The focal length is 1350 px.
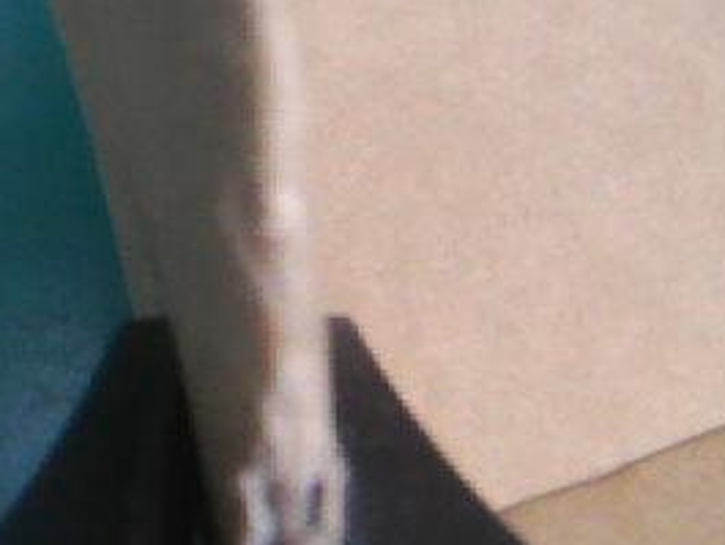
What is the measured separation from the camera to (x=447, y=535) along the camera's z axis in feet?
0.281

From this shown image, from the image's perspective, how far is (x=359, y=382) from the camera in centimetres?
10.5

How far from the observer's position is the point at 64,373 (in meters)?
0.282

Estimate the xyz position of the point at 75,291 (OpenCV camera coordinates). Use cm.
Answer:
(-5.9, 0.4, 27.9)

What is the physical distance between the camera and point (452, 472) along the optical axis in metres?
0.091

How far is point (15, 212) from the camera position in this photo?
273 millimetres

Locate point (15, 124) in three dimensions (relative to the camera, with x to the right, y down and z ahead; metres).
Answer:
(-0.071, -0.029, 0.270)

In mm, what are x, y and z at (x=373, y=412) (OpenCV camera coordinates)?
(1, 10, 100)

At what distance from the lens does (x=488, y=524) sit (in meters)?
0.087

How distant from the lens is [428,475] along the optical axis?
0.093 meters

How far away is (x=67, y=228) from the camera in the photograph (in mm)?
277

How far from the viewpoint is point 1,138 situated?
0.885 feet
